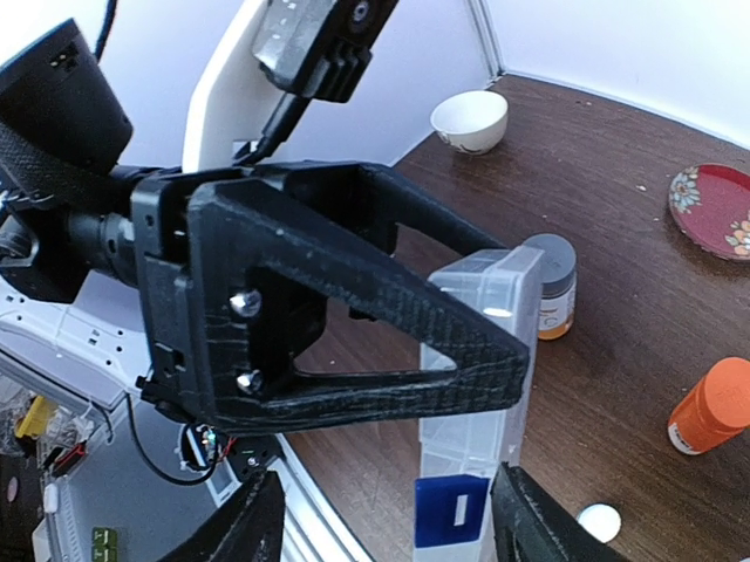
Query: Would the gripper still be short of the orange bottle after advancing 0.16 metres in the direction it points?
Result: no
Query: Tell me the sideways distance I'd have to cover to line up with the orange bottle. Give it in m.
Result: right: 0.219 metres
